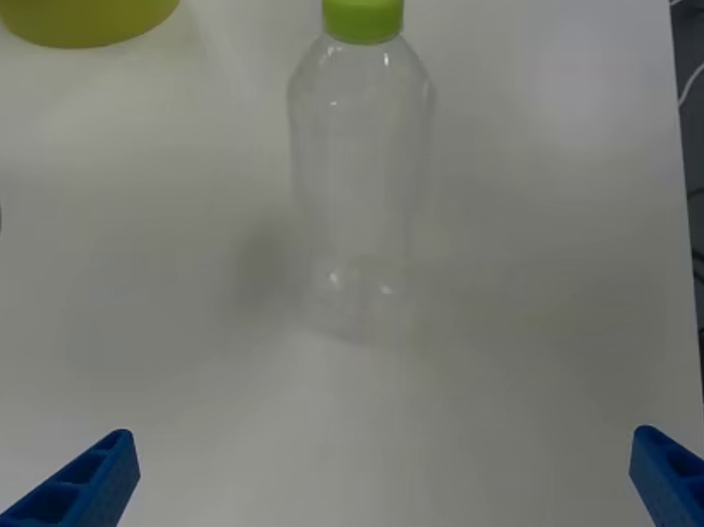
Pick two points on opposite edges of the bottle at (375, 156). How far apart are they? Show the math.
Physical size ≈ 6.2 cm
Opposite edges: (292, 156), (426, 156)
Size in pixels = 426 − 292 = 134 px
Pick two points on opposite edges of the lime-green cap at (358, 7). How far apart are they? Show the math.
Physical size ≈ 3.0 cm
Opposite edges: (323, 7), (402, 7)
Size in pixels = 402 − 323 = 79 px
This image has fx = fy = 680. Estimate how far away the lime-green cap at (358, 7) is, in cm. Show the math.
Distance = focal length × physical size / size in pixels = 680 × 3.0 / 79 = 25.8 cm
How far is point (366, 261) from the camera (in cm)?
35.8
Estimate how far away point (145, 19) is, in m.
0.564
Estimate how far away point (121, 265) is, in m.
0.422
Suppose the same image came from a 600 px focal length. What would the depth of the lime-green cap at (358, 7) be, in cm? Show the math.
Distance = focal length × physical size / size in pixels = 600 × 3.0 / 79 = 22.8 cm
